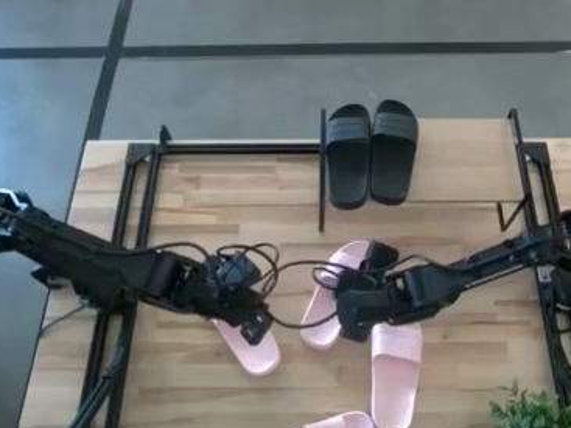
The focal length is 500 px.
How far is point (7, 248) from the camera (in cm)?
69.3
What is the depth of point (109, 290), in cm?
91.5
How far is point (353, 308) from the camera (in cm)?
77.6
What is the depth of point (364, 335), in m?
0.908
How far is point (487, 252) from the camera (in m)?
0.713
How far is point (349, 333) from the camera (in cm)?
89.3
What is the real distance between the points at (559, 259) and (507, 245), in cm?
6.8
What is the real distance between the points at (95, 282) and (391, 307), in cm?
53.2
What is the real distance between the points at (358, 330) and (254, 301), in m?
0.199
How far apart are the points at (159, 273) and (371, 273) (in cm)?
38.5
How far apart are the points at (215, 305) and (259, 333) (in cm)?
12.4
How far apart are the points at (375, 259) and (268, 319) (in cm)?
23.0
